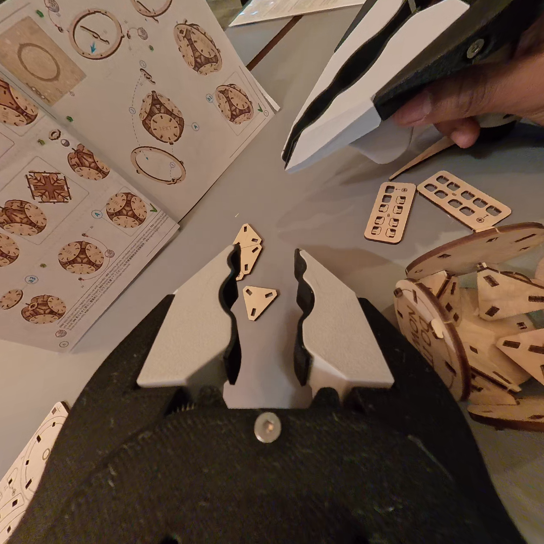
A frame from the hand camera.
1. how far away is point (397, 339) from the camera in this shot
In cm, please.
7.6 centimeters
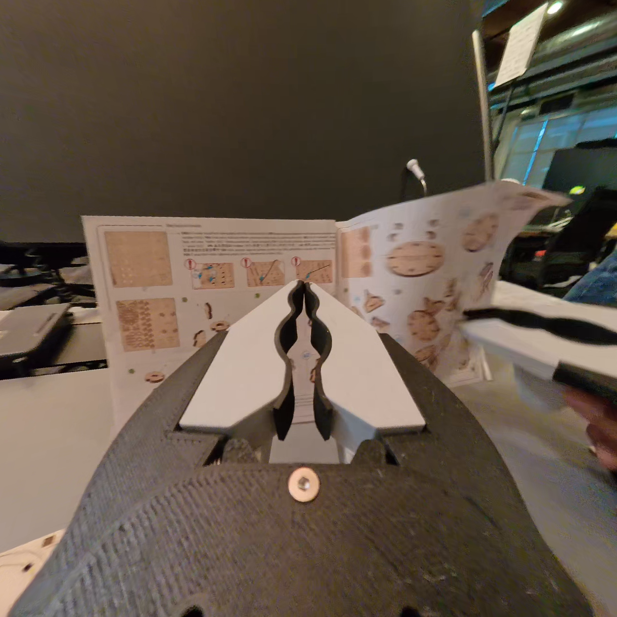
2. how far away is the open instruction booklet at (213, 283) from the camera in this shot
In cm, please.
19.2 centimeters
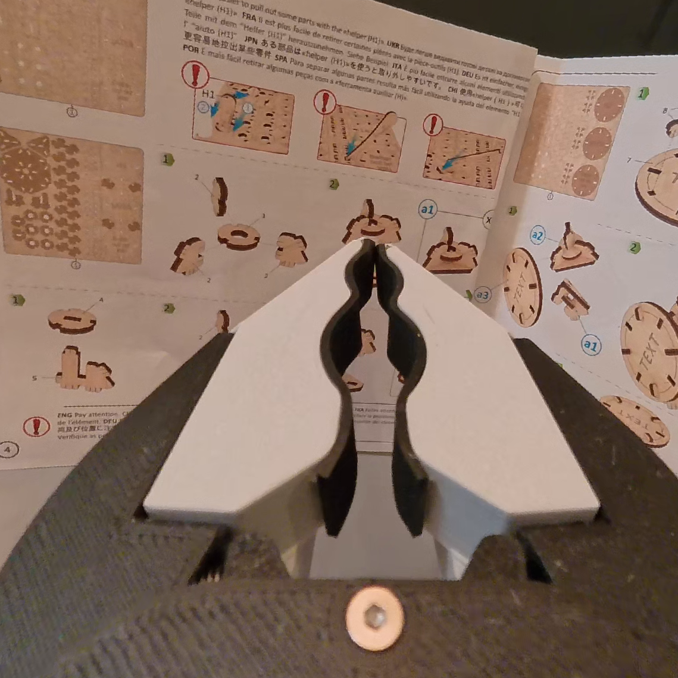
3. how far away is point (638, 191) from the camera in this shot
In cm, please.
13.7 centimeters
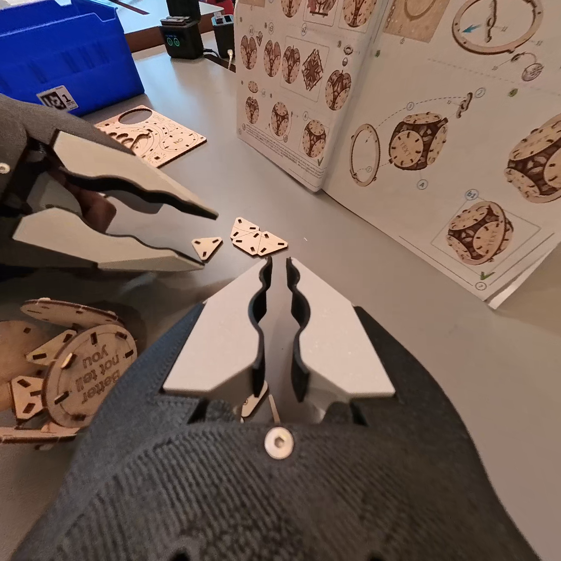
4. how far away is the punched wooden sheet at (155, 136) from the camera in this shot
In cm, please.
33.8 centimeters
